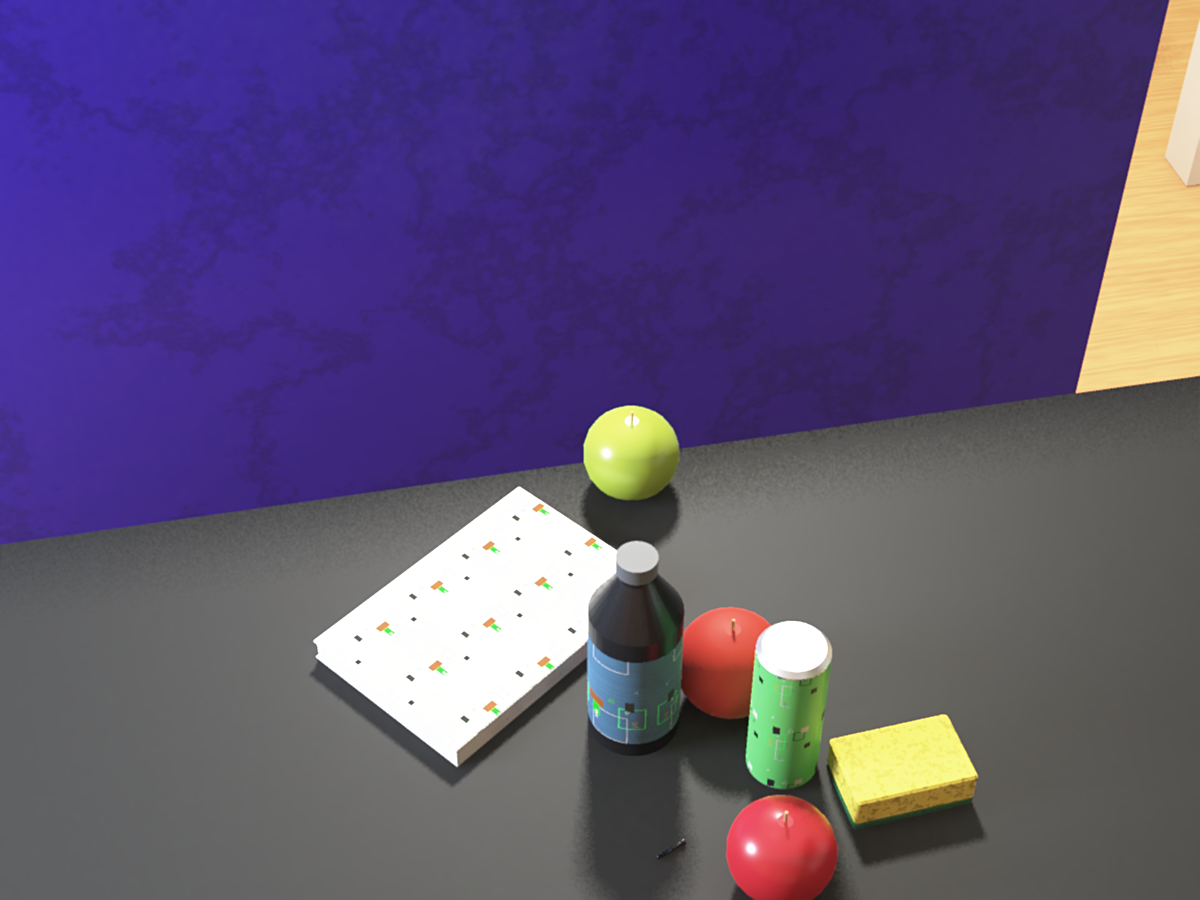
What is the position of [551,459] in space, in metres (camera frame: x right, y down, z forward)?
(-0.052, 0.010, 2.011)

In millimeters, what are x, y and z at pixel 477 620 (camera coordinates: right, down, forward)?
(-96, 134, 1462)

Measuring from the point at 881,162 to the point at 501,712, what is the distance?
73.2cm

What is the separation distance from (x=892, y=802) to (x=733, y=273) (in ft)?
2.314

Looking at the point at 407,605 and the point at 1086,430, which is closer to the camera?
the point at 407,605

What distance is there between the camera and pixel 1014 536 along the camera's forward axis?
1.556 metres

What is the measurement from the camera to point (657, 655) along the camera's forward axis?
131.6 centimetres

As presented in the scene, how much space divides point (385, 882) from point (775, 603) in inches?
15.50

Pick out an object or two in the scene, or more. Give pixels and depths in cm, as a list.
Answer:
- can (788, 704): 129.7 cm
- bottle (634, 655): 131.1 cm

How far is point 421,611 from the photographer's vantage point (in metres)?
1.469

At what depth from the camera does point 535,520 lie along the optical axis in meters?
1.541

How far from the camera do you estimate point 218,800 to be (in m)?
1.361

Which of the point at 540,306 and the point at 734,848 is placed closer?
the point at 734,848

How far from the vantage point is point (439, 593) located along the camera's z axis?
1482 mm

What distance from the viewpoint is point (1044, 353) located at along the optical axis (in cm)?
205.4

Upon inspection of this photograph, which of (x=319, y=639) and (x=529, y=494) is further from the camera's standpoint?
(x=529, y=494)

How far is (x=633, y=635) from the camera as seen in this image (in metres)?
1.302

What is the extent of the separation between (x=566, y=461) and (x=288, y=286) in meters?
0.391
